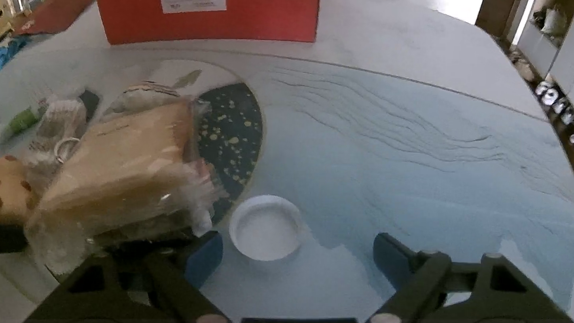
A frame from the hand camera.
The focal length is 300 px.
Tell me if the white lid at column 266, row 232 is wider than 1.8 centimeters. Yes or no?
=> yes
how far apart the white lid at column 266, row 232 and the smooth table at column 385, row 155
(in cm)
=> 10 centimeters
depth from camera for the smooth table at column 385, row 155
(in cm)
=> 21 centimeters
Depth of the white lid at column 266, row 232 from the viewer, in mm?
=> 167 millimeters
